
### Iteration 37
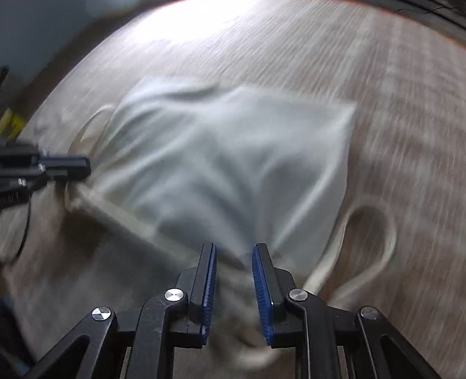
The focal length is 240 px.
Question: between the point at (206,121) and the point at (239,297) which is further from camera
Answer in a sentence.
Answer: The point at (206,121) is deeper.

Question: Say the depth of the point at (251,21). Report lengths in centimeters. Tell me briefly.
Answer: Maybe 26.6 centimeters.

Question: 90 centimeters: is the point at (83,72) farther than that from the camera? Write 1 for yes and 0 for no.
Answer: 0

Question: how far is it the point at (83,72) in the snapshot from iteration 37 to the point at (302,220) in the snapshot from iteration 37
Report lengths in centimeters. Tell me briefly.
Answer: Best guess: 49.0 centimeters.


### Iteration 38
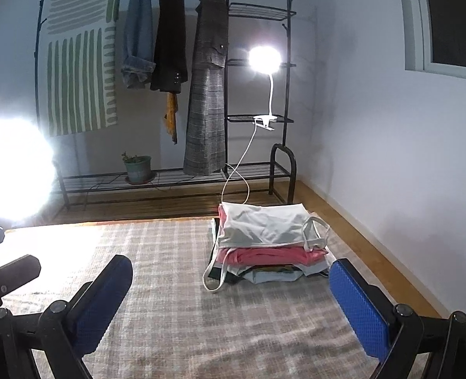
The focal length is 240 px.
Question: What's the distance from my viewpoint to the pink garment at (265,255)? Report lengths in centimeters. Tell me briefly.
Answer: Estimated at 47.1 centimeters.

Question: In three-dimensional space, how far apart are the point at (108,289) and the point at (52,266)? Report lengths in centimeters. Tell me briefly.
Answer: Approximately 55.7 centimeters.

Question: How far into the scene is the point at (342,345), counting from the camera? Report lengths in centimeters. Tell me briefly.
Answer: 31.2 centimeters.

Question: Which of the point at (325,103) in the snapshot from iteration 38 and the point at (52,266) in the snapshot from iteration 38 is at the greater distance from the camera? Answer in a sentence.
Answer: The point at (325,103) in the snapshot from iteration 38 lies farther out.

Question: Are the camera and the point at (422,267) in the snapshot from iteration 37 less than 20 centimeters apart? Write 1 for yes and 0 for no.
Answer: 1

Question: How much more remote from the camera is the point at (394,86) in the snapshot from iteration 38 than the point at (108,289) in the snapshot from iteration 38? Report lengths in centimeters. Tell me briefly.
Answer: About 71.8 centimeters.

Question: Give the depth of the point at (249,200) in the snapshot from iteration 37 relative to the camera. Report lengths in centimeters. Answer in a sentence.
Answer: I'd estimate 13.4 centimeters.

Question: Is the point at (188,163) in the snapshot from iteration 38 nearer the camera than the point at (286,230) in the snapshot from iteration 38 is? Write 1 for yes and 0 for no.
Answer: 0

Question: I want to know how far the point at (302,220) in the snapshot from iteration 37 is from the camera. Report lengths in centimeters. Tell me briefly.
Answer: 12.4 centimeters, roughly.

